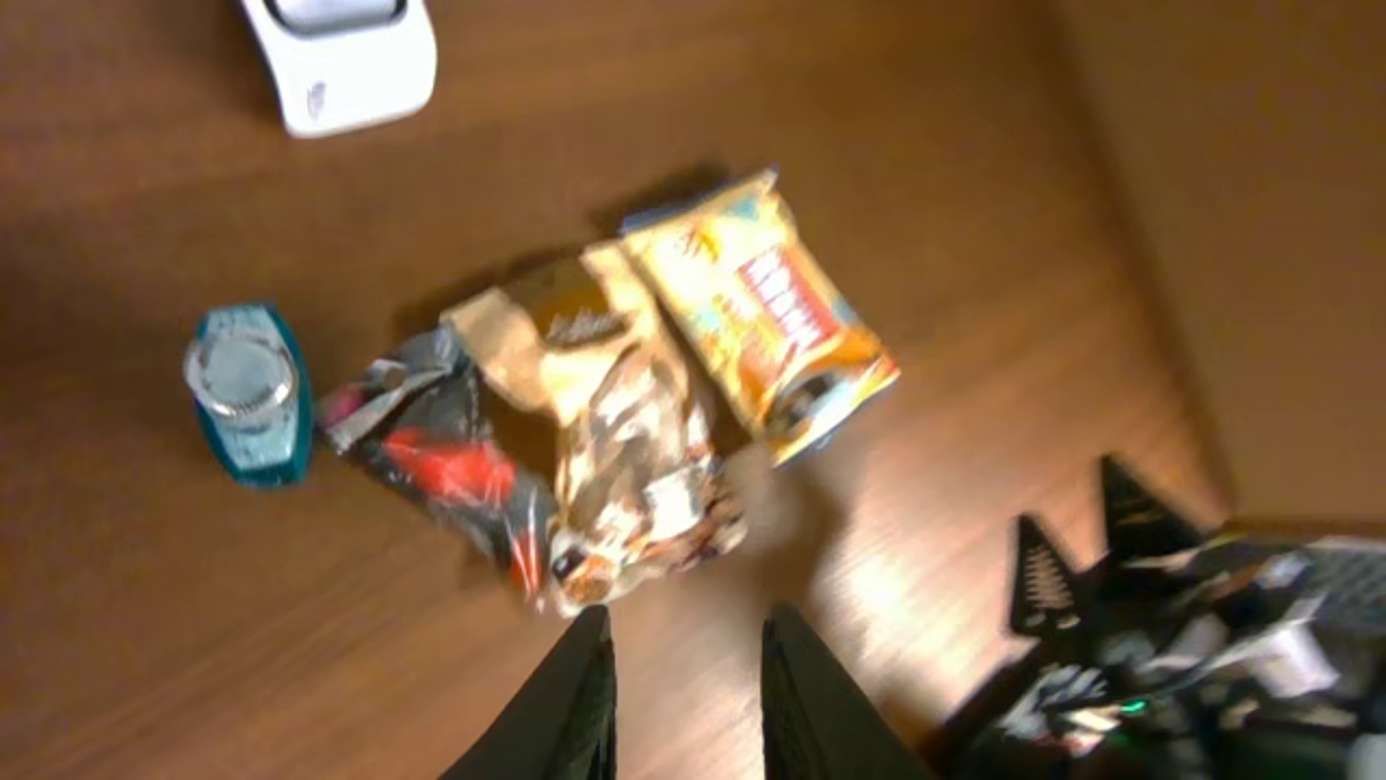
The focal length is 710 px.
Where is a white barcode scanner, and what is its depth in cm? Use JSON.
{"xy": [349, 46], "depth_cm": 37.4}
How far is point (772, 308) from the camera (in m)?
0.52
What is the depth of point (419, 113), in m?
0.45
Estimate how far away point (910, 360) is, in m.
0.63
